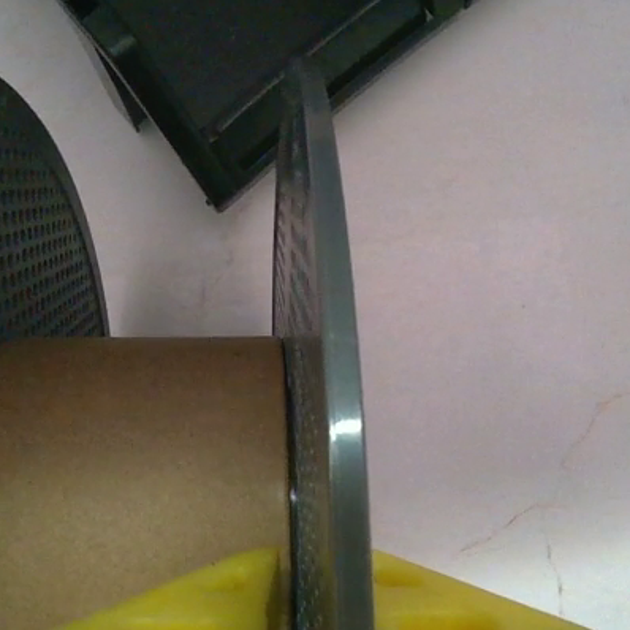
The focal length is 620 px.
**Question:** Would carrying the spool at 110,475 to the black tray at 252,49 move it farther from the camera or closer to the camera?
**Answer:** farther

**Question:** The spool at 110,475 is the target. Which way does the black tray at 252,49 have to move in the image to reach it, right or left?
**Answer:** left

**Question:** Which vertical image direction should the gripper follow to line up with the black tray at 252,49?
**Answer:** up

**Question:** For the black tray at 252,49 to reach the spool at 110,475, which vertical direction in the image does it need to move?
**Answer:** down

